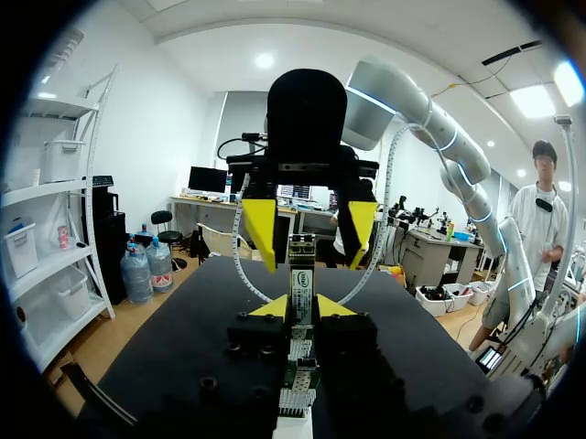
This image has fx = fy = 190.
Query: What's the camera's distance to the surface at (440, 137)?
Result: It's roughly 0.30 metres from the lens.
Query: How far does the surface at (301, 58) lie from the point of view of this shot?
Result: Depth: 1.61 metres.
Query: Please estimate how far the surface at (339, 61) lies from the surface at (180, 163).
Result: Somewhere around 2.50 metres.
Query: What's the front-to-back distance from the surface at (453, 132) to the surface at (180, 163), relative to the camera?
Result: Around 2.03 metres deeper.
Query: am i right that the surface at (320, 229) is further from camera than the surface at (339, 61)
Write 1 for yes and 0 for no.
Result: 1
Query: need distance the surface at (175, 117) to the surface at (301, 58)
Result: 1.78 metres or so.
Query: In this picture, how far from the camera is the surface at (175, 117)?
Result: 1.88 metres or so.
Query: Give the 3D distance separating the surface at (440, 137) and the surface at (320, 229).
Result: The distance is about 2.46 metres.
